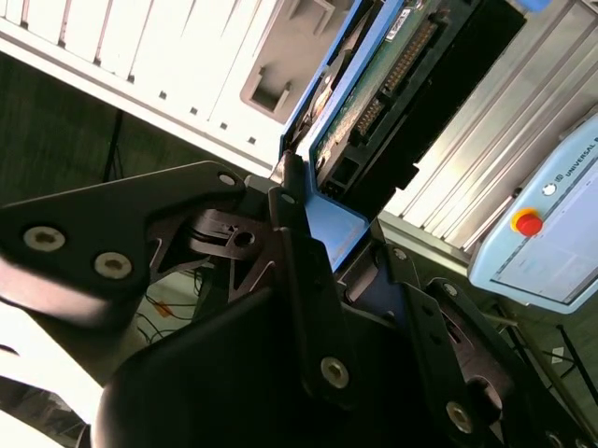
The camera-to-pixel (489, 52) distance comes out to 10.9 centimetres.
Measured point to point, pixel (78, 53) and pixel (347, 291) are 45.0 centimetres apart.
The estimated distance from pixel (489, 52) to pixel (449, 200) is 44.3 centimetres.
